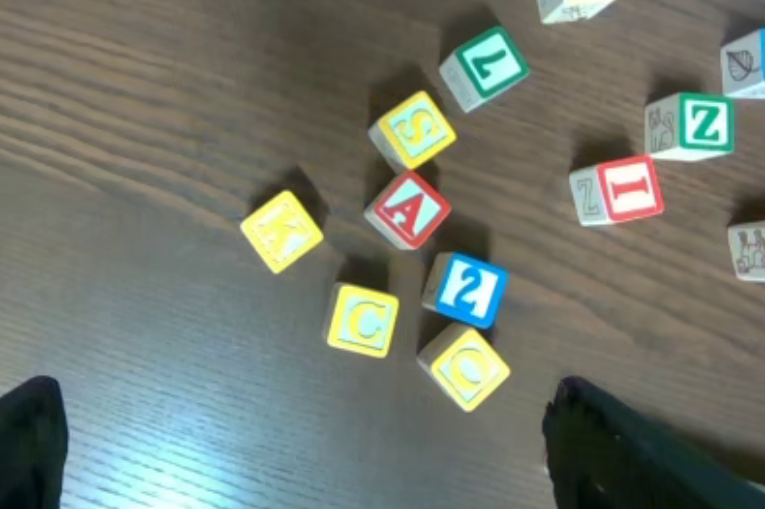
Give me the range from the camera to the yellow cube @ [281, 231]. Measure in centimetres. 30.5 cm
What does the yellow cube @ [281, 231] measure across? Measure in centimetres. 3.0 cm
